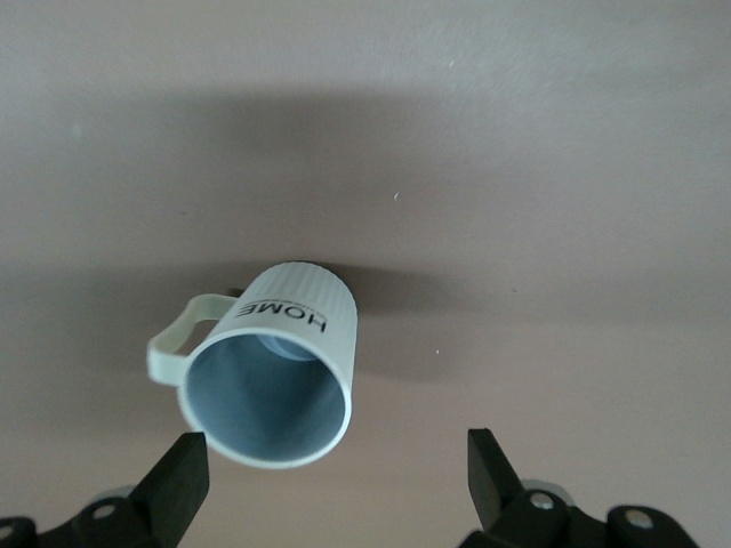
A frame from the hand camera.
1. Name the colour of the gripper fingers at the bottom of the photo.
The gripper fingers are black.
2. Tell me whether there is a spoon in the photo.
No, there's no spoon.
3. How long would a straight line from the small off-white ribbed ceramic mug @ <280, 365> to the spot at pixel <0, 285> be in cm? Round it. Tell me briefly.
Roughly 20 centimeters.
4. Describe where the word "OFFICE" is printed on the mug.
The word printed on the mug's outer side near the rim is "HOME", not "OFFICE".
